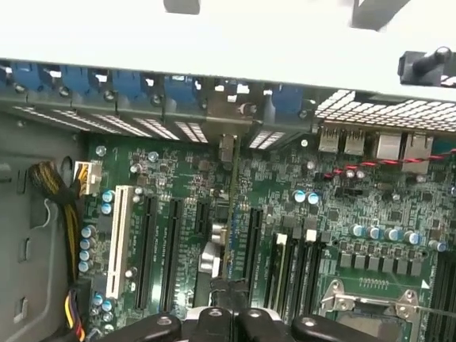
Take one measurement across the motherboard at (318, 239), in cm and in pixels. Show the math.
True size ≈ 27.9 cm
Opposite edges: (83, 230), (450, 245)
Size in pixels = √((450 − 83)² + (245 − 230)²) = 367 px
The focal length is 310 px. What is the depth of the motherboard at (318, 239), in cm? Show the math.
Depth = focal length × true size ÷ size in pixels = 310 × 27.9 ÷ 367 = 23.6 cm
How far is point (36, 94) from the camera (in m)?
0.14
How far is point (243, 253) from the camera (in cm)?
24.1
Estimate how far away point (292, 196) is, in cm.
23.8
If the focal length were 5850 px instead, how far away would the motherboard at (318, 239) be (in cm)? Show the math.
Depth = focal length × true size ÷ size in pixels = 5850 × 27.9 ÷ 367 = 444.7 cm
